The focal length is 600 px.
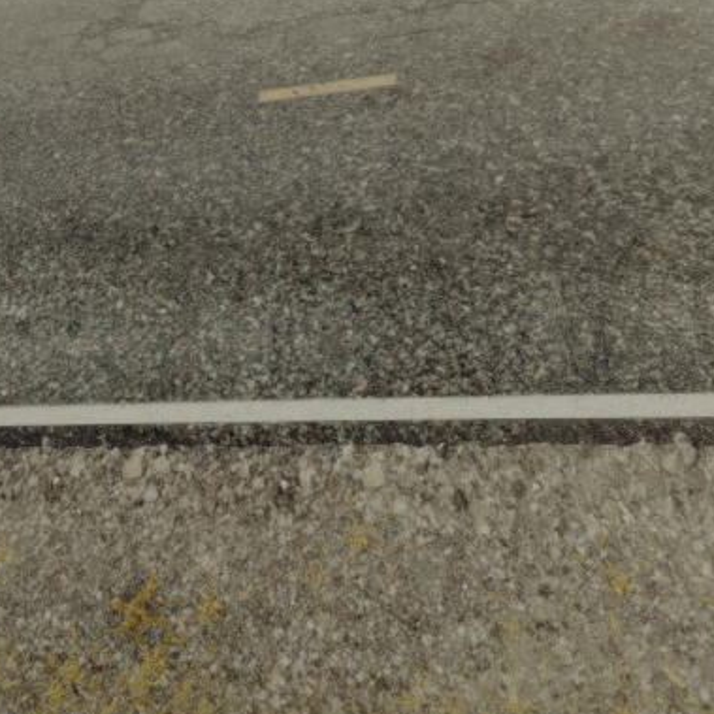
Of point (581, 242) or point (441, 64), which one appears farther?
point (441, 64)

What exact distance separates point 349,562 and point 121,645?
1.74m

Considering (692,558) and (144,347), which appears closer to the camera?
(692,558)

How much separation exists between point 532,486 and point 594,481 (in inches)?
16.4

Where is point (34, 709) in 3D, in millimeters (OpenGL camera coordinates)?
(-2281, -2454, -4267)

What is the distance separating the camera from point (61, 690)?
14.0 ft

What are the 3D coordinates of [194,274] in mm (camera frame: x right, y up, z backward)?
(-1535, 790, -5464)

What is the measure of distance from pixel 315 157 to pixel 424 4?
2552 mm

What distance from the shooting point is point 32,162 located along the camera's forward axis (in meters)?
6.33

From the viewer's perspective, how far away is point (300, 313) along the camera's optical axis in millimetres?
5191

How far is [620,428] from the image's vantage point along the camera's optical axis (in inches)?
183

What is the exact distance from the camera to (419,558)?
449cm

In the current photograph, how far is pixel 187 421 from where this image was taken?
16.2 feet

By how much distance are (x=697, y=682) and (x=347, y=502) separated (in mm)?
2294

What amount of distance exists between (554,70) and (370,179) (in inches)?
86.2

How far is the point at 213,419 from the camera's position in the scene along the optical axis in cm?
491

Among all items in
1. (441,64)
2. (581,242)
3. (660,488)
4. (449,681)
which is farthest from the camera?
(441,64)

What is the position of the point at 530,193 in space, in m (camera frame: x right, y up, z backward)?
(1.50, 1.47, -5.44)

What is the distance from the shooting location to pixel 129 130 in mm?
6366

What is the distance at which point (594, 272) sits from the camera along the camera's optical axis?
200 inches

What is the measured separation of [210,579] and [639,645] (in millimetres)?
2818

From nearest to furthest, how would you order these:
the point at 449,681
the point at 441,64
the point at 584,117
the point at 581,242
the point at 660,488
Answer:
1. the point at 449,681
2. the point at 660,488
3. the point at 581,242
4. the point at 584,117
5. the point at 441,64

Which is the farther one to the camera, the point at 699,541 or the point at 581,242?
the point at 581,242
